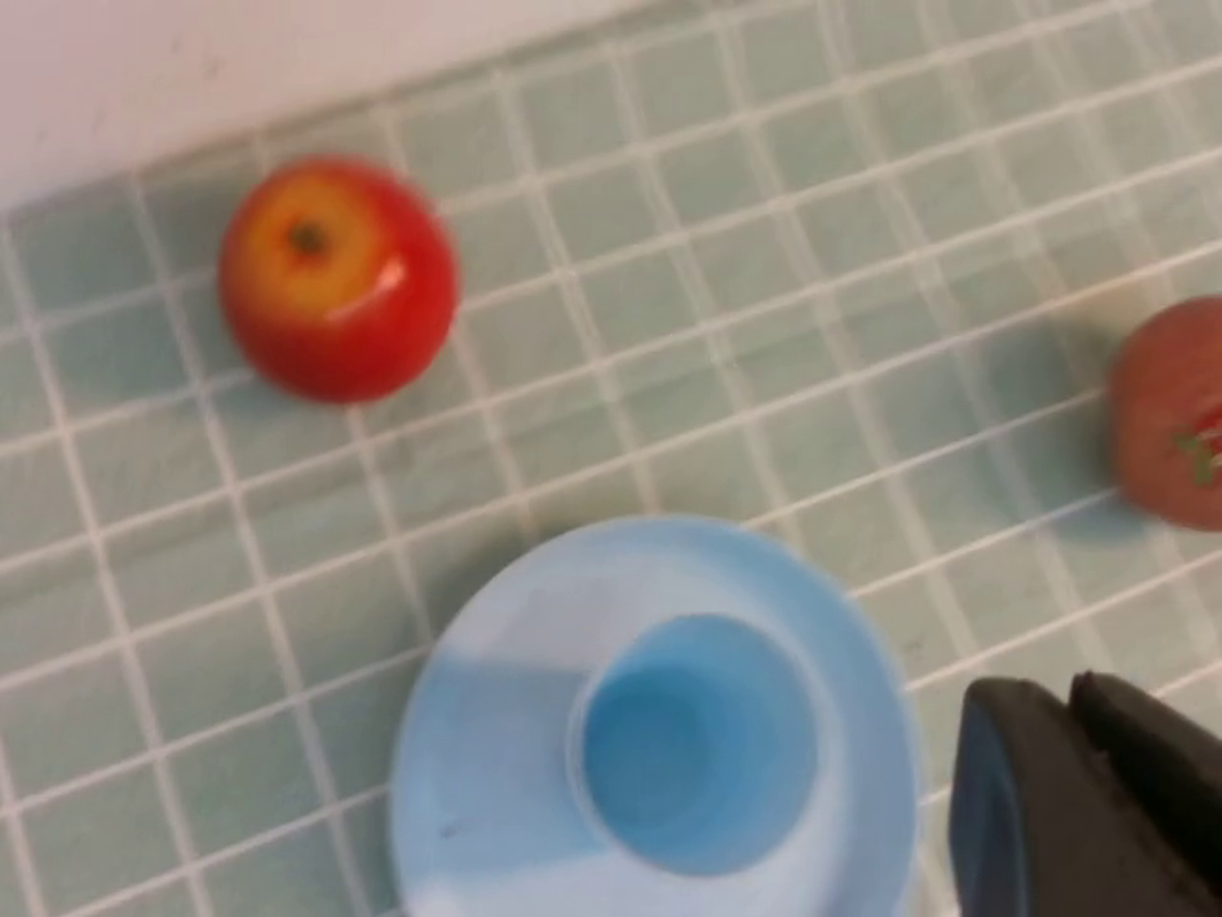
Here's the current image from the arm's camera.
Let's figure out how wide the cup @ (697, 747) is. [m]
0.089

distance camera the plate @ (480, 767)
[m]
0.433

